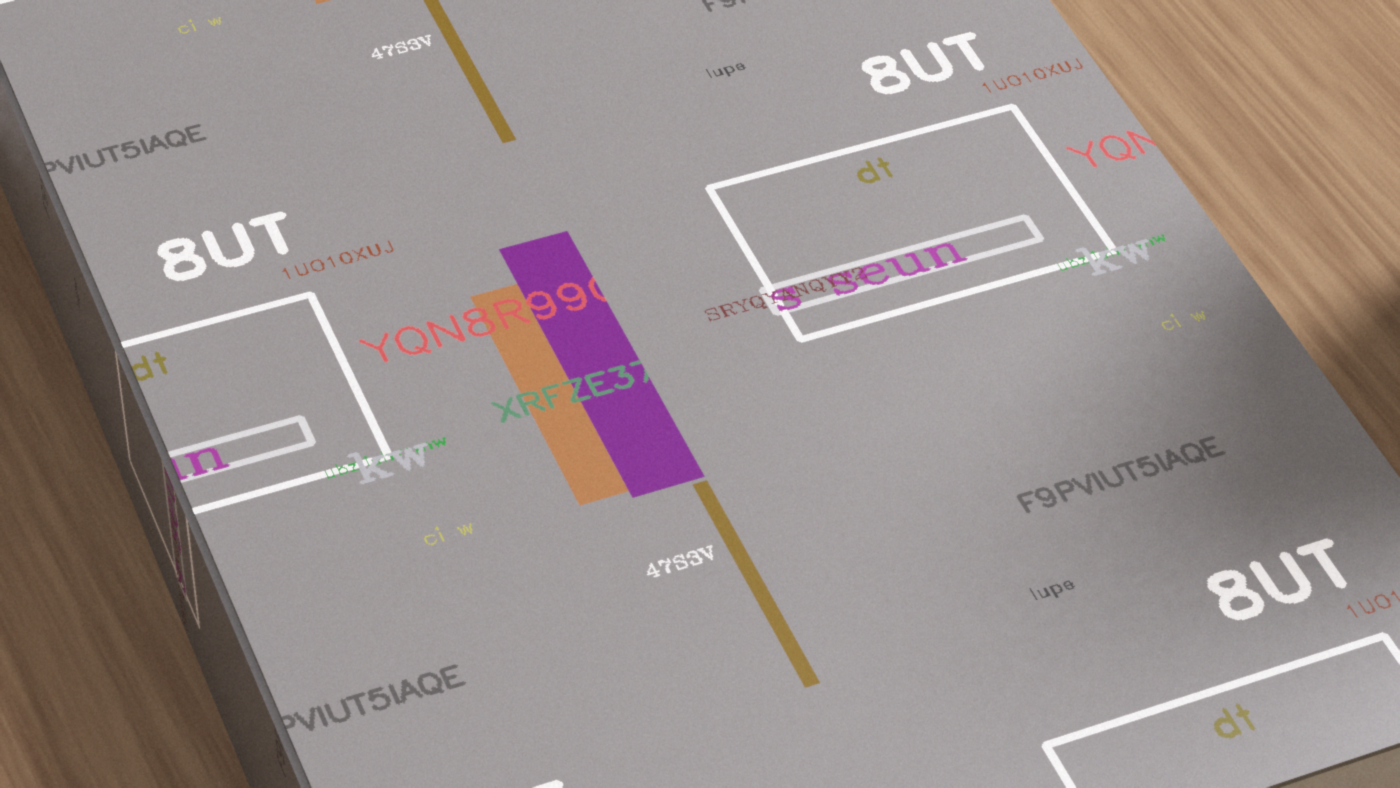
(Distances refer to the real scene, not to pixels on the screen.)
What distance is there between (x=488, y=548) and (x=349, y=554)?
0.058ft

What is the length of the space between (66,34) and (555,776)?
0.154m

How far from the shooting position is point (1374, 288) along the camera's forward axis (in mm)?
549

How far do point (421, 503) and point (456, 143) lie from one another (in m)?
0.069

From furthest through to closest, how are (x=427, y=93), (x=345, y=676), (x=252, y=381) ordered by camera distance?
(x=427, y=93) > (x=252, y=381) > (x=345, y=676)

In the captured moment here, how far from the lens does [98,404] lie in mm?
519

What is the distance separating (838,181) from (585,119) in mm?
38

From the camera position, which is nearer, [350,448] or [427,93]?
[350,448]

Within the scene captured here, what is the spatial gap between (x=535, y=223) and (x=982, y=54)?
0.074 meters

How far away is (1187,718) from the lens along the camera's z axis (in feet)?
1.470

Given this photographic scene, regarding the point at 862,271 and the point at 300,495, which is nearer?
the point at 300,495

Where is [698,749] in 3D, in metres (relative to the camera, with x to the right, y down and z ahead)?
(0.000, 0.043, 0.443)

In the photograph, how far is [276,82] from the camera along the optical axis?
52.4 cm

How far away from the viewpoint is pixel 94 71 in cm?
52.5

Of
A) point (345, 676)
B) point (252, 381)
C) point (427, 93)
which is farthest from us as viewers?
point (427, 93)

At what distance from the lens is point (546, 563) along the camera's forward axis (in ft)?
1.518

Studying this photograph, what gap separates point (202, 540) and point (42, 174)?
7.4cm

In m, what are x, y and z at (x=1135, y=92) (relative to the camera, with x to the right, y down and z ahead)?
(0.069, -0.048, 0.578)

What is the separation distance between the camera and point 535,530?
0.466m

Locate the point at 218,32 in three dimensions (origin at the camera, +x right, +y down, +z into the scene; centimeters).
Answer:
(-7.0, -5.3, 53.1)

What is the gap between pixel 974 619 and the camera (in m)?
0.458

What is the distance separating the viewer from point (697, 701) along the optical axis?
44.8 centimetres
